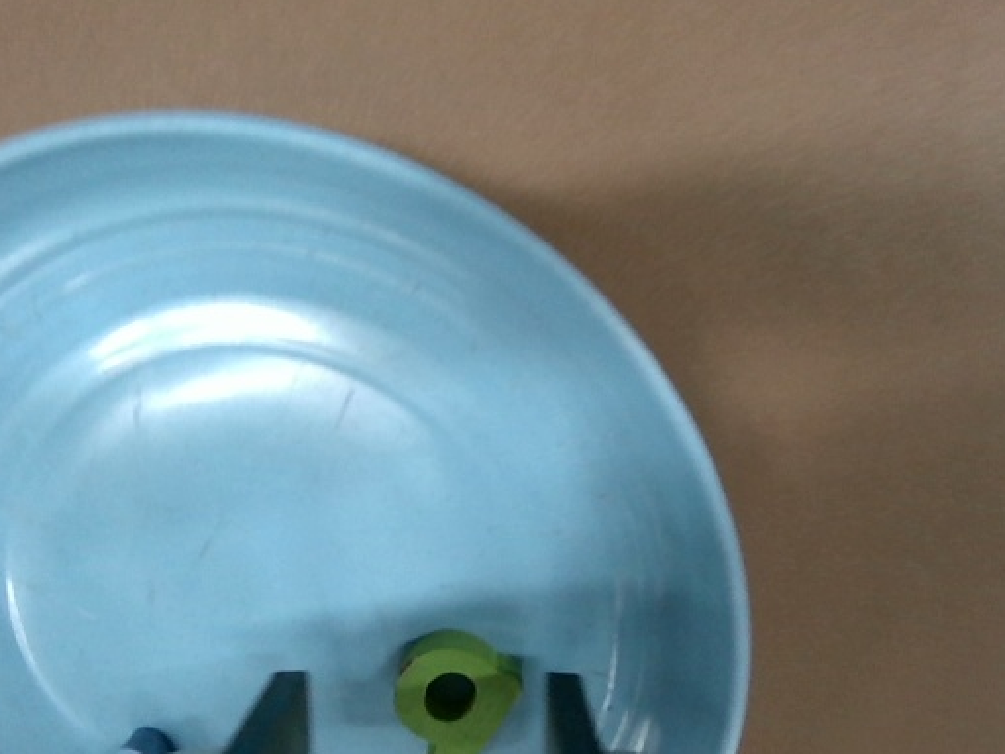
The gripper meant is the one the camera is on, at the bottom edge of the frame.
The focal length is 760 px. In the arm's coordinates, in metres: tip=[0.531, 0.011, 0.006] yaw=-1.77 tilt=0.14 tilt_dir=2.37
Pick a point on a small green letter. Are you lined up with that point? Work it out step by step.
Small green letter: pixel (456, 701)
Where the gripper would land: (423, 740)
Offset right in the picture ≈ 0.007 m
Offset up in the picture ≈ 0.009 m
Picture right, in the arm's axes = (cos(yaw), sin(yaw)) = (cos(-1.77), sin(-1.77)) = (-0.198, -0.980)
Picture up, in the arm's axes = (-sin(yaw), cos(yaw)) = (0.980, -0.198)
Move = offset right · picture right + offset up · picture up = 0.007 · (-0.198, -0.980) + 0.009 · (0.980, -0.198) = (0.007, -0.009) m
Goal = tip + move = (0.531, 0.011) + (0.007, -0.009) = (0.538, 0.002) m
Distance to move = √(0.007² + (-0.009)²) = 0.011 m
Lined up (within 0.02 m)? 0.011 < 0.02, so yes
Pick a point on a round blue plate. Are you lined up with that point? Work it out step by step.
Round blue plate: pixel (232, 366)
Where the gripper would land: (423, 740)
Offset right in the picture ≈ -0.038 m
Offset up in the picture ≈ 0.081 m
Picture right, in the arm's axes = (cos(yaw), sin(yaw)) = (cos(-1.77), sin(-1.77)) = (-0.198, -0.980)
Picture up, in the arm's axes = (-sin(yaw), cos(yaw)) = (0.980, -0.198)
Move = offset right · picture right + offset up · picture up = -0.038 · (-0.198, -0.980) + 0.081 · (0.980, -0.198) = (0.087, 0.021) m
Goal = tip + move = (0.531, 0.011) + (0.087, 0.021) = (0.618, 0.032) m
Distance to move = √(0.087² + 0.021²) = 0.089 m
Lined up (within 0.02 m)? 0.089 ≥ 0.02, so no
